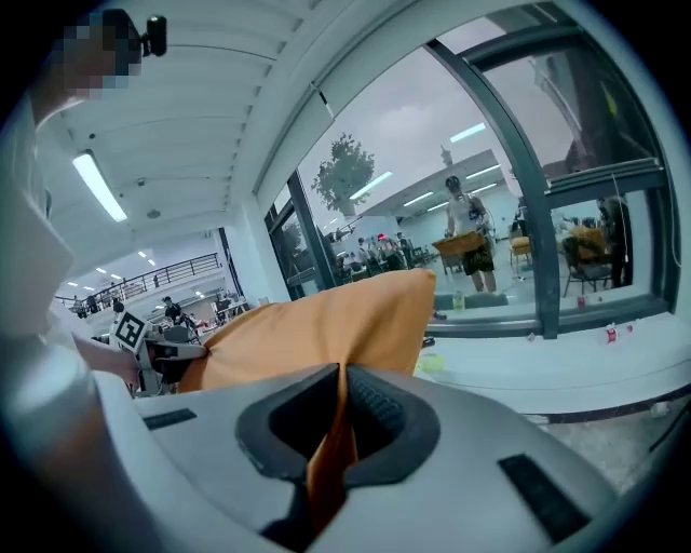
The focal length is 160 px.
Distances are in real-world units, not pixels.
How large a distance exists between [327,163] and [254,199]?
1.44 metres

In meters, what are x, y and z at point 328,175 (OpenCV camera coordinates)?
(-0.165, -0.948, 1.303)

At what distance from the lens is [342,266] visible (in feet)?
5.49

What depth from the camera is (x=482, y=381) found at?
0.56m

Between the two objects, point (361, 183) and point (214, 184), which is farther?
point (214, 184)

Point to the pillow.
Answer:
(325, 325)

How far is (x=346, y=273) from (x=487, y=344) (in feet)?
4.32

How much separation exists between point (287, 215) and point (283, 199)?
0.20m

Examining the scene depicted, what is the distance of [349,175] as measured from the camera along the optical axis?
1.18m

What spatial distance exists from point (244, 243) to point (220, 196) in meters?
0.97

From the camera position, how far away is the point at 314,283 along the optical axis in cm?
205.8

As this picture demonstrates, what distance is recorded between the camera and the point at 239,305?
2926 millimetres

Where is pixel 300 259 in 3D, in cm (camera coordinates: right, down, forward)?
(-56.2, -26.9, 192.5)

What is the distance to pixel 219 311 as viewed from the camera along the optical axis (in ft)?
8.84

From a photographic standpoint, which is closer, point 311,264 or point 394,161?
point 394,161

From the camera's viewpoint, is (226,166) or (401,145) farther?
(226,166)

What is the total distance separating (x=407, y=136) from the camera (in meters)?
0.78

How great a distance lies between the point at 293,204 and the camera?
1.59 meters
